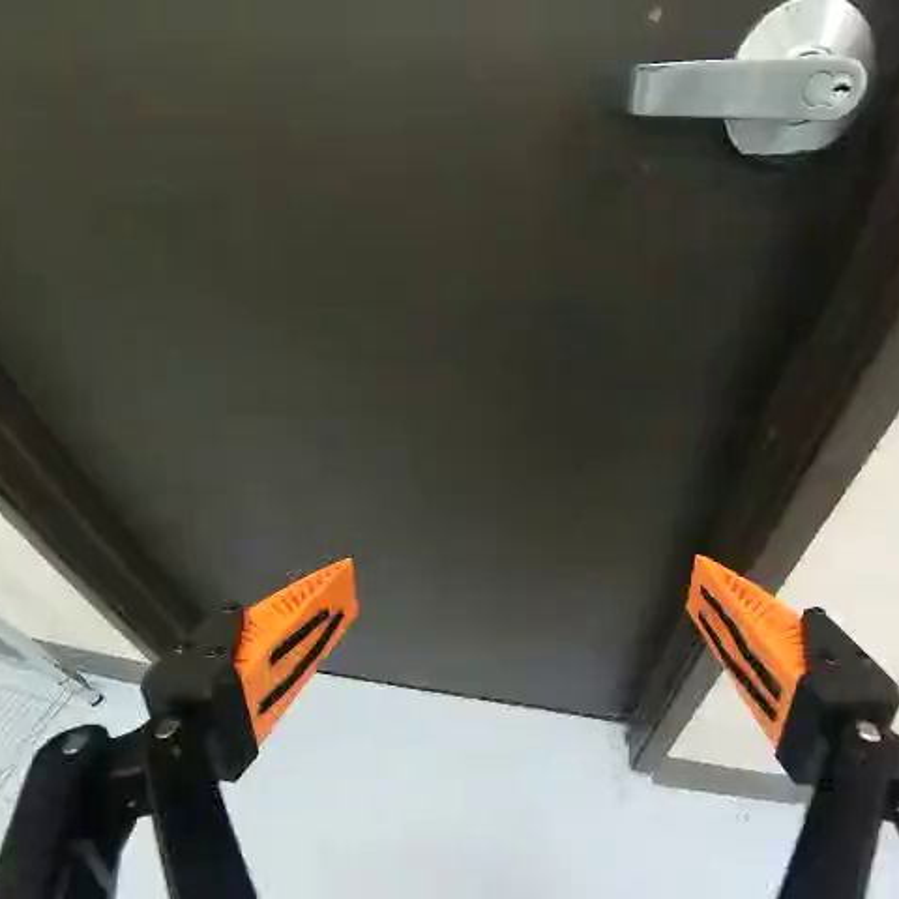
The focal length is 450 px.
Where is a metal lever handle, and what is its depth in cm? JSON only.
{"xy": [806, 88], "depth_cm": 22.6}
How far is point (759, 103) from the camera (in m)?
0.233
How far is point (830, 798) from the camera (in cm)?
8.8
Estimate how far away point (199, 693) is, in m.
0.106
